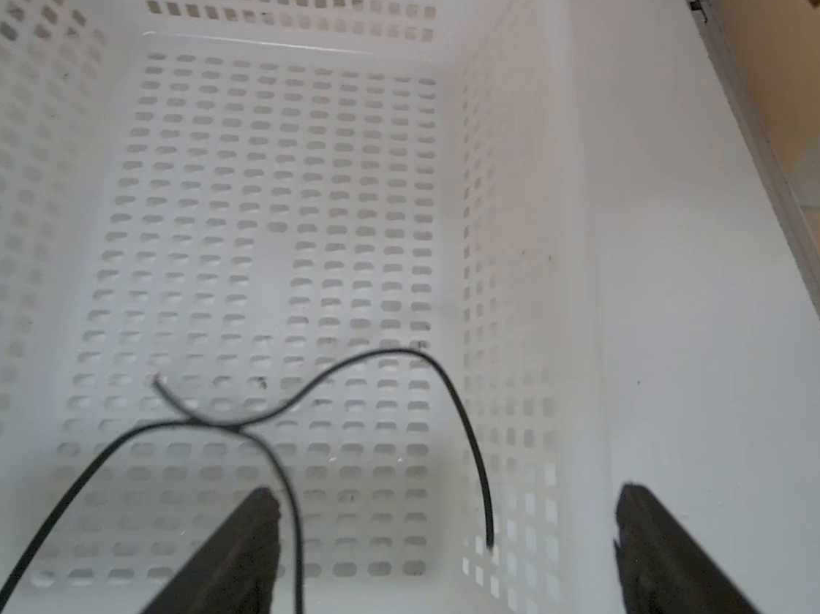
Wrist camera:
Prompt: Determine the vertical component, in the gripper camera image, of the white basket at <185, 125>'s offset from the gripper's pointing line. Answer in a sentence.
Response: You need 0.6in up.

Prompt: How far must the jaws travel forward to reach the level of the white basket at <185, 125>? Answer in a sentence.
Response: I'd say 8.3in.

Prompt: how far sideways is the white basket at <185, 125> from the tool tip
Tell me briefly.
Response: Roughly 5.7in to the left.

